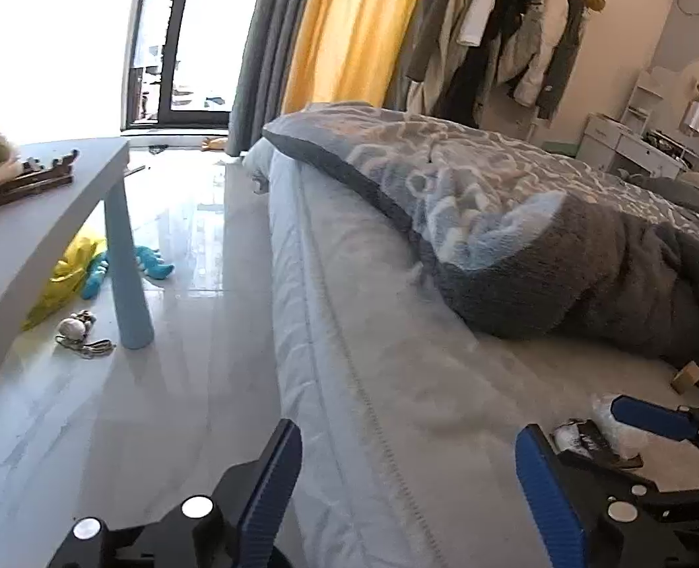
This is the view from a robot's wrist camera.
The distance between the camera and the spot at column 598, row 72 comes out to 1.86 meters.
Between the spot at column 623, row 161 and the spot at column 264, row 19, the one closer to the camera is the spot at column 264, row 19.
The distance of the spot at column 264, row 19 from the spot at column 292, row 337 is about 1.57 meters.
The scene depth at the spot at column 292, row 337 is 0.47 meters.
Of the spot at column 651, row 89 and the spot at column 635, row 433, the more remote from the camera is the spot at column 651, row 89.
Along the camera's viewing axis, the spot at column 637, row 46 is 1.74 meters out.
